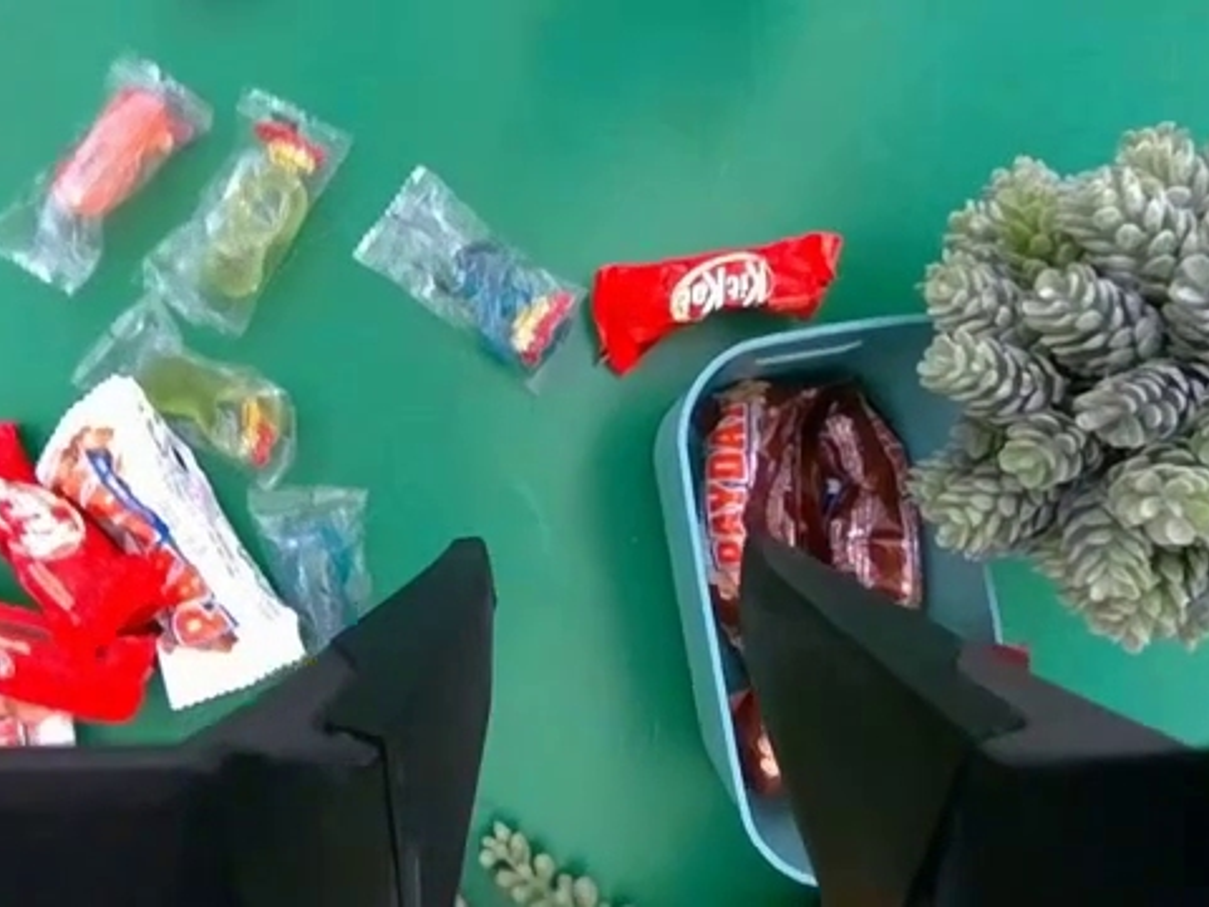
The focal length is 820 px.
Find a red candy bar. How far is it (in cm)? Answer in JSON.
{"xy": [666, 293], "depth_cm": 26.6}
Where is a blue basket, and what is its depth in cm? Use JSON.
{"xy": [867, 351], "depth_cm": 25.6}
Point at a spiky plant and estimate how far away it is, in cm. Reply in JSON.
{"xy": [1134, 280], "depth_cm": 19.3}
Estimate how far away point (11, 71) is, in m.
0.260
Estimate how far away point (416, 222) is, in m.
0.274
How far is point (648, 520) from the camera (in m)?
0.283
